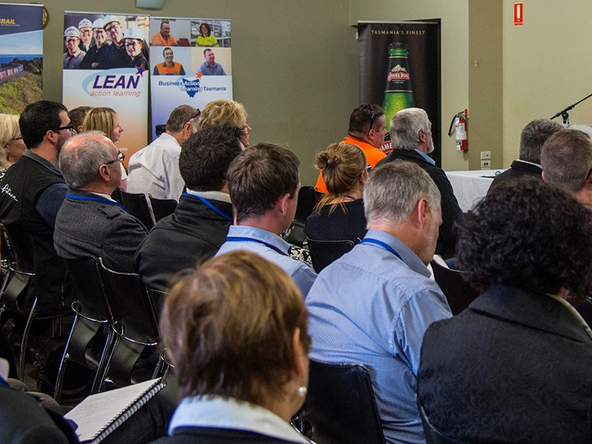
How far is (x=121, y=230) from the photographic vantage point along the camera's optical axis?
10.4 feet

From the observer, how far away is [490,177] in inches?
235

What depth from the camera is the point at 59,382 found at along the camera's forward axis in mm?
3341

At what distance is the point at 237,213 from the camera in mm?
2432

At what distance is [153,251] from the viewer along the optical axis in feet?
9.11

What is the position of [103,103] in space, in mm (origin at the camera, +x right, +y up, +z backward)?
(-1885, 1164, -7526)

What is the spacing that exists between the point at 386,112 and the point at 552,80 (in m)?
1.75

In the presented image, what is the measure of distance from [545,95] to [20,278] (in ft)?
18.9

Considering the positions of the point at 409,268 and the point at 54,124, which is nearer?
the point at 409,268

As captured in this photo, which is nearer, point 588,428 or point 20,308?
point 588,428

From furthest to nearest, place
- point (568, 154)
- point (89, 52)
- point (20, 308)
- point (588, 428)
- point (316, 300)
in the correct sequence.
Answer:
point (89, 52), point (20, 308), point (568, 154), point (316, 300), point (588, 428)

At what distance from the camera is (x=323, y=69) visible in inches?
361

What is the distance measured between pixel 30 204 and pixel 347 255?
2.27 m

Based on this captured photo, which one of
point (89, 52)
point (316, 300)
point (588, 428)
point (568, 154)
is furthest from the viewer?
point (89, 52)

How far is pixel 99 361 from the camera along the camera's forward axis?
10.5 ft

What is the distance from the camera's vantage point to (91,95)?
24.4 feet

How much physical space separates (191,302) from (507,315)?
2.34 ft

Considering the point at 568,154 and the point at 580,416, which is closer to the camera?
the point at 580,416

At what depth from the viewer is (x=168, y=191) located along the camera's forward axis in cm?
537

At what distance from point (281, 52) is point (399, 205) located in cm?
713

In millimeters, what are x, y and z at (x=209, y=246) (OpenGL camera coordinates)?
(-309, -86, -2718)

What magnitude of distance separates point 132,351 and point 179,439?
6.96 feet

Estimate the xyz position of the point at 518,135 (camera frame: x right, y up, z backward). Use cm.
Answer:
(241, 94, -812)
